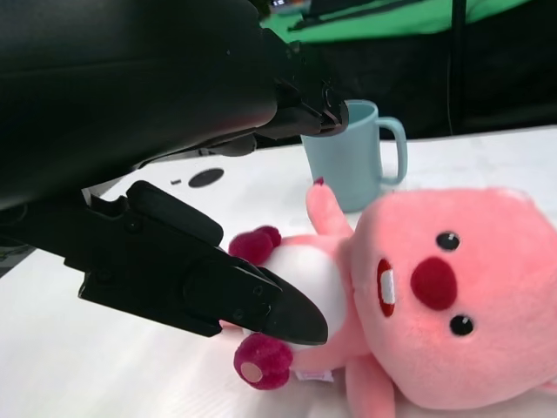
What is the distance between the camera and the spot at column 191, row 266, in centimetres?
9 cm
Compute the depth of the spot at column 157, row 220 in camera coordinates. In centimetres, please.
9 cm
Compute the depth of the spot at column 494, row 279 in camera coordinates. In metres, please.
0.15 m
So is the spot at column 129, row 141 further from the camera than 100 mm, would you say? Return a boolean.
false
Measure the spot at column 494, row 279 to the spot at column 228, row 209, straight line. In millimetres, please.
327 mm
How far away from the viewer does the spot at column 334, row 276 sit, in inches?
7 in
